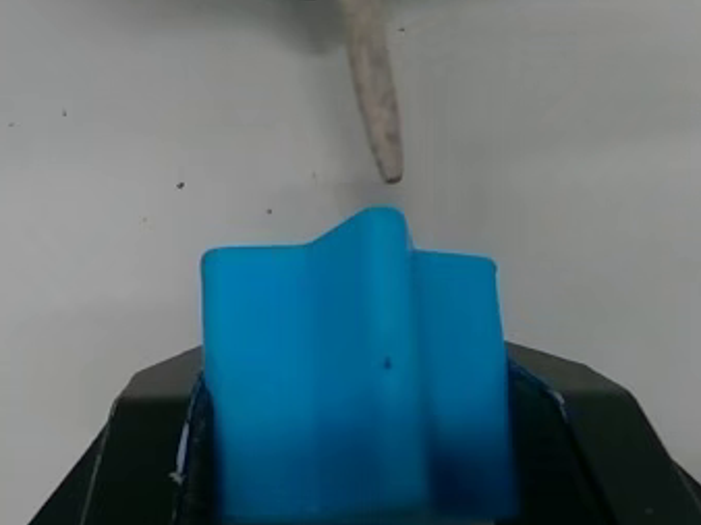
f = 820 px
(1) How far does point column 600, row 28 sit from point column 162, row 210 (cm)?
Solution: Approximately 7.6 centimeters.
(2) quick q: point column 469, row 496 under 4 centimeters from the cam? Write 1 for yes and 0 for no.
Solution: 0
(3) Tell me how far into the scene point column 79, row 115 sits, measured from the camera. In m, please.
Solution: 0.116 meters from the camera.
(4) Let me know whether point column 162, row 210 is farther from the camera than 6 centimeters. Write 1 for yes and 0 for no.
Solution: 1
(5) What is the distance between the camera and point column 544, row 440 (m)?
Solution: Approximately 0.076 meters.
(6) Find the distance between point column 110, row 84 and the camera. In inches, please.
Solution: It's roughly 4.7 inches from the lens.
